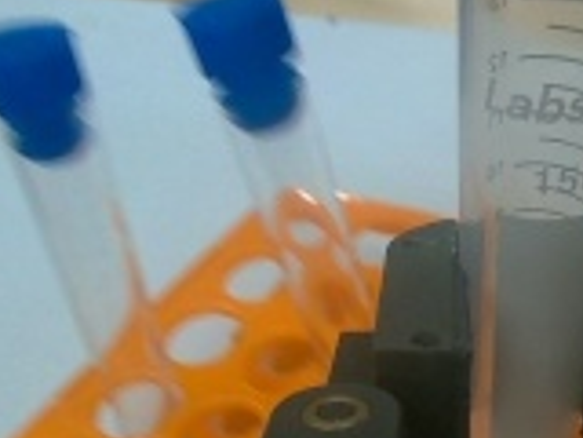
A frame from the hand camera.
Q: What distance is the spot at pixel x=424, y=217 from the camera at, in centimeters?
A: 21.1 centimeters.
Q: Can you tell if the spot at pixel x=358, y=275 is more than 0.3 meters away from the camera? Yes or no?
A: No.
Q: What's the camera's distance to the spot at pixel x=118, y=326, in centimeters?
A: 16.5 centimeters from the camera.
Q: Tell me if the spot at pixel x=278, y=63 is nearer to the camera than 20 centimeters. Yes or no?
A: Yes.
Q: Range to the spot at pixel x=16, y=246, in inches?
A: That's 12.9 inches.
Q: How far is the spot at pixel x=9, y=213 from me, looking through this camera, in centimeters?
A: Roughly 34.8 centimeters from the viewpoint.
